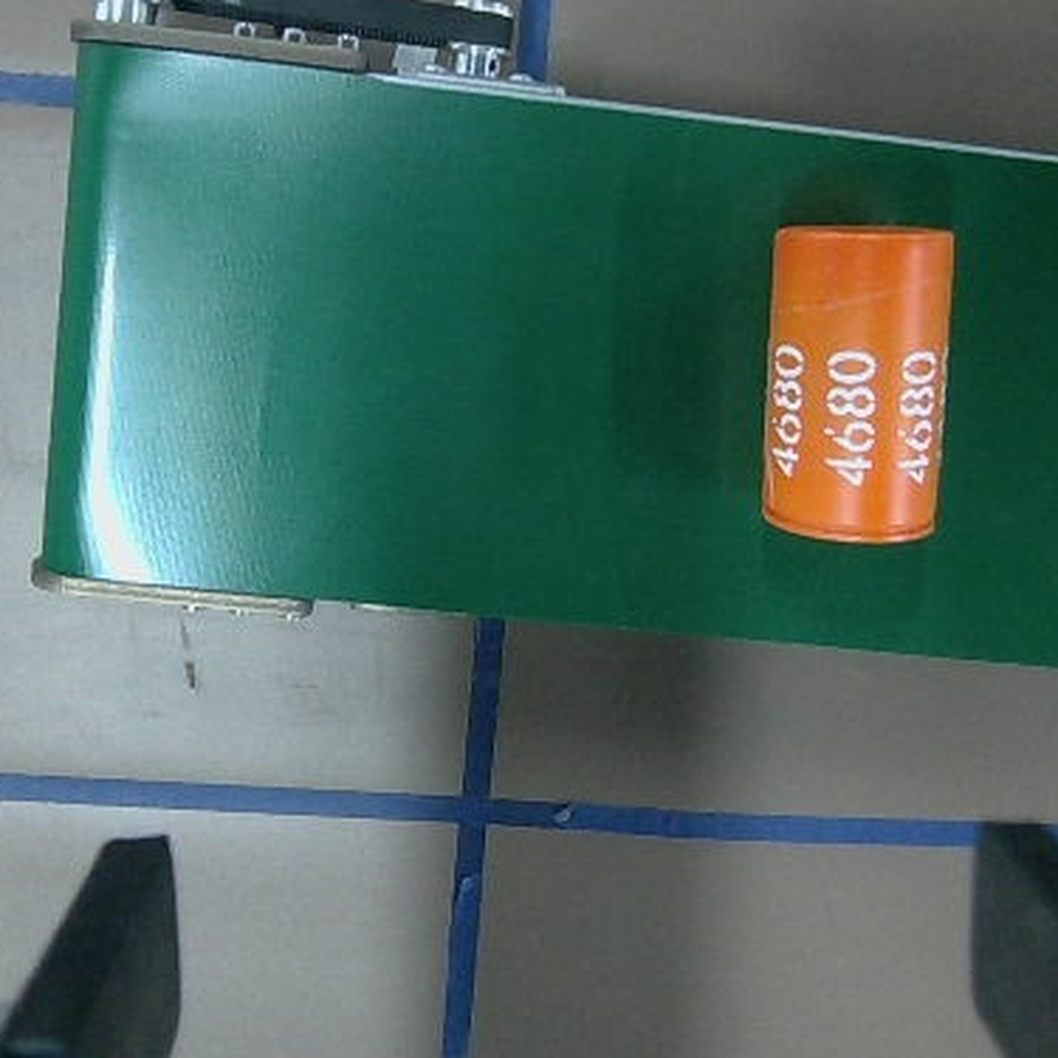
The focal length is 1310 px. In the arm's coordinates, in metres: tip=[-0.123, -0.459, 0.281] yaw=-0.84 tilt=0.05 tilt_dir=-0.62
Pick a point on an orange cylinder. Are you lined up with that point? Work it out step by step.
Orange cylinder: pixel (859, 325)
Where the gripper would land: (473, 515)
Gap right in the image ≈ 0.093 m
Gap up in the image ≈ 0.055 m
Image right, in the arm's axes = (cos(yaw), sin(yaw)) = (cos(-0.84), sin(-0.84)) = (0.667, -0.745)
Image up, in the arm's axes = (-sin(yaw), cos(yaw)) = (0.745, 0.667)
Move = gap right · image right + gap up · image up = 0.093 · (0.667, -0.745) + 0.055 · (0.745, 0.667) = (0.103, -0.033) m
New position = tip + move = (-0.123, -0.459) + (0.103, -0.033) = (-0.020, -0.492) m
Distance to move = √(0.103² + (-0.033)²) = 0.108 m
Lined up (within 0.02 m)? 0.108 ≥ 0.02, so no
